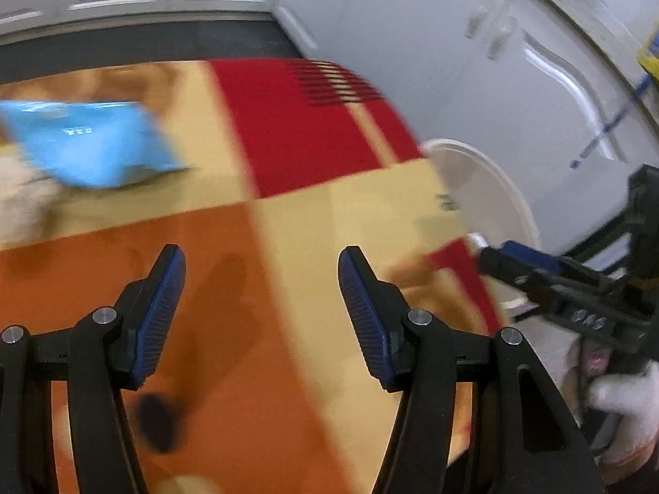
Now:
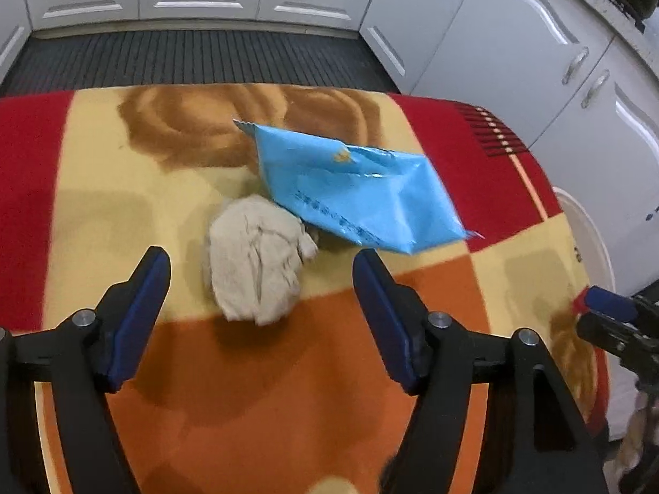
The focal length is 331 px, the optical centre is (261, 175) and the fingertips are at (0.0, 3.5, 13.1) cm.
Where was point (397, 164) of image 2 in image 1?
[111, 113]
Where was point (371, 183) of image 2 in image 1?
[82, 133]
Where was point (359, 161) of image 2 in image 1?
[72, 116]
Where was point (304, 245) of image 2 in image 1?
[34, 188]
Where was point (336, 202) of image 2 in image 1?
[52, 152]
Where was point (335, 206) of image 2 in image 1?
[49, 155]
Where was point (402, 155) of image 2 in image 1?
[123, 106]
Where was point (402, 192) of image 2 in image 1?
[107, 137]
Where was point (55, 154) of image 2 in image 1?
out of view
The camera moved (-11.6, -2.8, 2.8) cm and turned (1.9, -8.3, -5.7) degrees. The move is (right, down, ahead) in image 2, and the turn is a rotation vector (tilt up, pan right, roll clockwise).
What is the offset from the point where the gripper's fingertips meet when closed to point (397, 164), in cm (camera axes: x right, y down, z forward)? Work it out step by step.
Same point in image 1: (111, 113)
Lens distortion: too large to triangulate
Estimated depth ≈ 13.8 cm
Right of the camera ≈ 6.0 cm
Down from the camera ≈ -0.5 cm
Offset = (right, down, depth) − fingertips = (6.0, -0.5, 13.8) − (0.0, 3.5, 13.1) = (6.0, -4.0, 0.7) cm
Between the fingers? no
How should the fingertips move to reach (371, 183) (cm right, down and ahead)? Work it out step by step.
Same point in image 1: (82, 133)
Lens distortion: too large to triangulate
Estimated depth ≈ 14.1 cm
Right of the camera ≈ 4.9 cm
Down from the camera ≈ 0.4 cm
Offset = (right, down, depth) − fingertips = (4.9, 0.4, 14.1) − (0.0, 3.5, 13.1) = (4.9, -3.1, 1.0) cm
Between the fingers? no
